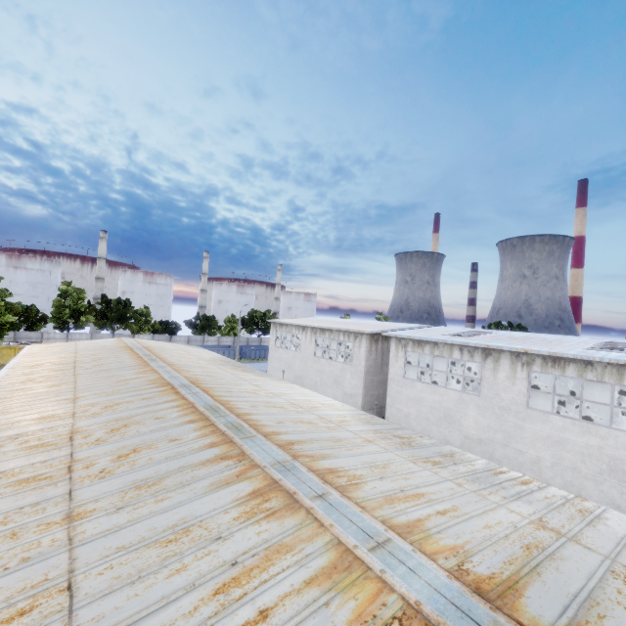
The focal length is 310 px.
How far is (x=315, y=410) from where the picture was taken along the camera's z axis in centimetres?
1223

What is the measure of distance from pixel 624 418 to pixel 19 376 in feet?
181

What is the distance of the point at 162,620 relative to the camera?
3.47 m

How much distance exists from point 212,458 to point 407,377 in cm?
2124

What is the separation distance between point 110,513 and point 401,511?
195 inches

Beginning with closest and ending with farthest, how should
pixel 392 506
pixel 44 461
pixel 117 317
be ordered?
pixel 392 506
pixel 44 461
pixel 117 317

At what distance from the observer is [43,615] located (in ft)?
11.6

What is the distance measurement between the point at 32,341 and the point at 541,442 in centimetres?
5686

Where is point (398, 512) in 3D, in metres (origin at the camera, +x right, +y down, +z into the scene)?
(1.49, 3.47, 5.46)

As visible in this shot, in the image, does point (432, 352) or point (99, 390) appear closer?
point (99, 390)

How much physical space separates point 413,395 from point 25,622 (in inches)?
861

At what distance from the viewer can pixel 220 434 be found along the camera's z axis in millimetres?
8086

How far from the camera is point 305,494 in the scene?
18.5ft

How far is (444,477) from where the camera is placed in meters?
7.46

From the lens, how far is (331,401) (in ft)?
48.0

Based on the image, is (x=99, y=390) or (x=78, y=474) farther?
(x=99, y=390)

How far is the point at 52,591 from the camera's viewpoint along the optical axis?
12.6 ft

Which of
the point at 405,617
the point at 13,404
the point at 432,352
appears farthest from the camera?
the point at 432,352

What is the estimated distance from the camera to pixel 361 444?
29.2ft

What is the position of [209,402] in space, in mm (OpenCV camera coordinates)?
(-3526, 3058, 10695)

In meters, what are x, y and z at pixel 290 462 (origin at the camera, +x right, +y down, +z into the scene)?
(-0.48, 3.25, 6.82)

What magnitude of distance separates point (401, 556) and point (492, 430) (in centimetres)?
1701
